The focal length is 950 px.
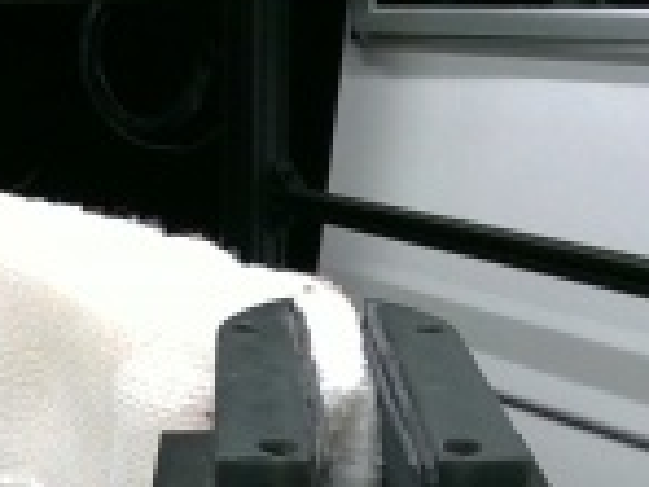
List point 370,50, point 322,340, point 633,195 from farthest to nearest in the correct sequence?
point 370,50 > point 633,195 > point 322,340

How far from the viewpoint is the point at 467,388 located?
0.093 metres

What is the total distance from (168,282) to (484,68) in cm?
142.8

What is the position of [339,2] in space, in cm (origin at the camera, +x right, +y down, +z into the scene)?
(1.8, -34.2, 139.8)

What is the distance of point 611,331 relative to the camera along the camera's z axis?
4.769ft

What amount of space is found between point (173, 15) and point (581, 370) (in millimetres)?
839

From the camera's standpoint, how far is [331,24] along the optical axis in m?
1.401

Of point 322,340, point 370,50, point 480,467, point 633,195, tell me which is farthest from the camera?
point 370,50

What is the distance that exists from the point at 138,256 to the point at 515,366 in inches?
58.42

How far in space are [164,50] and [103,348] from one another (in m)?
1.426

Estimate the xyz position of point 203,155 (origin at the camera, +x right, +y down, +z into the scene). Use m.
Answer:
(-0.206, -0.146, 1.612)

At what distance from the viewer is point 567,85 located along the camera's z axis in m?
1.424

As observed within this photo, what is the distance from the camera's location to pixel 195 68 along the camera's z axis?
152.0 centimetres

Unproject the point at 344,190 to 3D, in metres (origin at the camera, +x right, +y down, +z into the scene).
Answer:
(0.031, -0.092, 1.730)

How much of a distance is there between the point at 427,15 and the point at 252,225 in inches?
16.93

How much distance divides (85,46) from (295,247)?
17.41 inches

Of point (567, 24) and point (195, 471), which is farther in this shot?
point (567, 24)

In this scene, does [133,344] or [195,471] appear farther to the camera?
[133,344]

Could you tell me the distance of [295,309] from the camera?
0.115 meters

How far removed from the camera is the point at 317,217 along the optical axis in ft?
4.631

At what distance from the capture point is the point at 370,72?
65.08 inches

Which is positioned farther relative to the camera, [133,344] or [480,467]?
[133,344]

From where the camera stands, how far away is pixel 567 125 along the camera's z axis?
1433 millimetres
